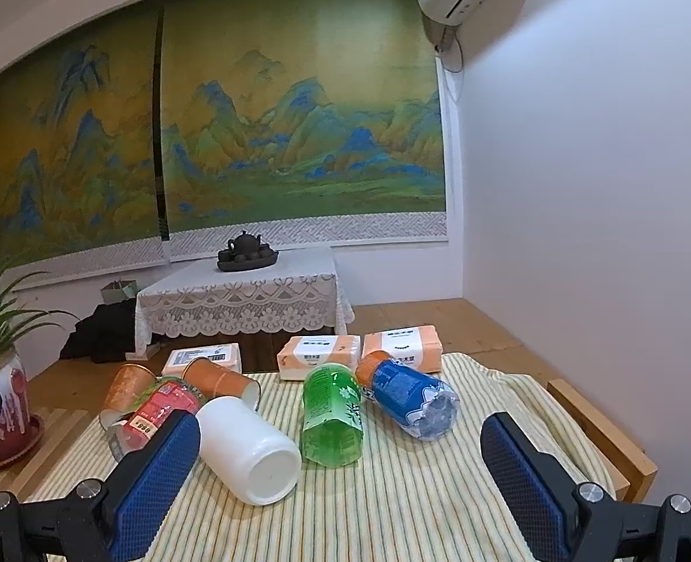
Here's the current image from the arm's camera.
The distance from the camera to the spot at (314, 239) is 1.85 metres.
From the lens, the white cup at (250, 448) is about 0.26 metres away.
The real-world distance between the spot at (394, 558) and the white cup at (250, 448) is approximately 0.15 metres.
